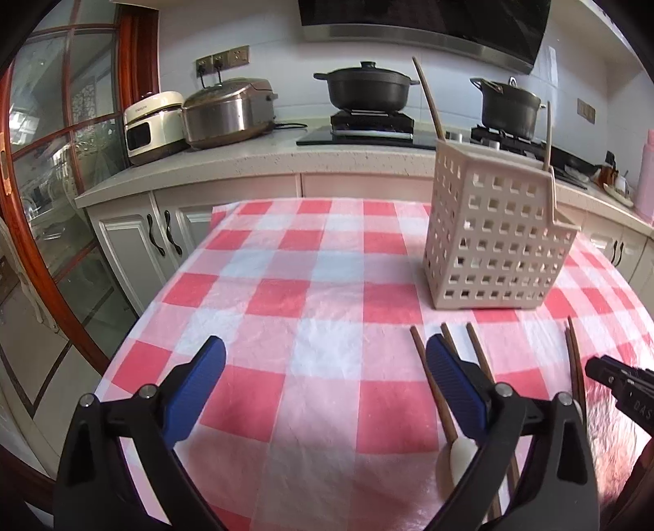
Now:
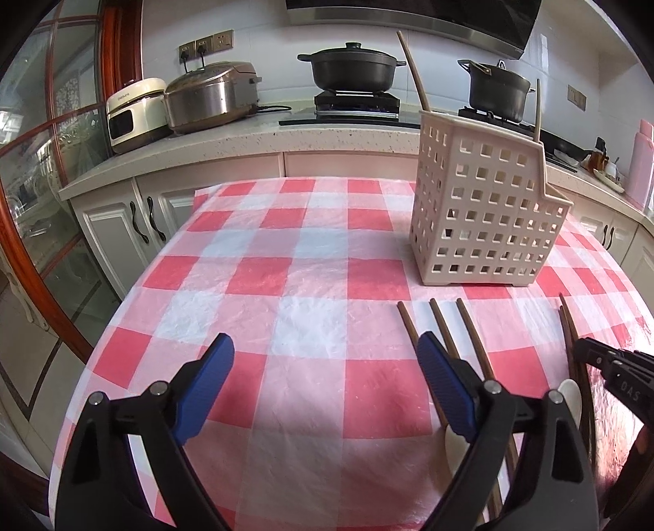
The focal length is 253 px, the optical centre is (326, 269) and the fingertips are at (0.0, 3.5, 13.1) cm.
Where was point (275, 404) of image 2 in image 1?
[293, 420]
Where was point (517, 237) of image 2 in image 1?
[525, 264]
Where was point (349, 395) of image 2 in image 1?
[363, 413]
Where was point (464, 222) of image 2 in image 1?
[476, 251]
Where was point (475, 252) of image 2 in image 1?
[486, 278]
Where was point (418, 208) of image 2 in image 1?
[432, 234]
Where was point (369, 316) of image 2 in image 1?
[383, 339]
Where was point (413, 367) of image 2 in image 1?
[423, 388]
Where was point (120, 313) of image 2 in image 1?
[139, 327]
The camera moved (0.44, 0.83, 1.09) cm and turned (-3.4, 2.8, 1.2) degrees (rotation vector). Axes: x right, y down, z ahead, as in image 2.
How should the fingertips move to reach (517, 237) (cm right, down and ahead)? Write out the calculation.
In image 1: (525, 264)
Lens distortion: too large to triangulate
Depth by eye ≈ 17.7 cm
Right of the camera ≈ 17.1 cm
Down from the camera ≈ -2.8 cm
From the fingertips = (right, down, depth) - fingertips = (17.1, -2.8, 17.7) - (0.0, 3.5, 13.1) = (17.1, -6.3, 4.6) cm
Between the fingers? no
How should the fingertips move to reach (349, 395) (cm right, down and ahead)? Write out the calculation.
In image 1: (363, 413)
Lens distortion: too large to triangulate
Depth by eye ≈ 14.9 cm
Right of the camera ≈ 1.5 cm
Down from the camera ≈ 8.2 cm
From the fingertips = (right, down, depth) - fingertips = (1.5, 8.2, 14.9) - (0.0, 3.5, 13.1) = (1.5, 4.7, 1.8) cm
Between the fingers? no
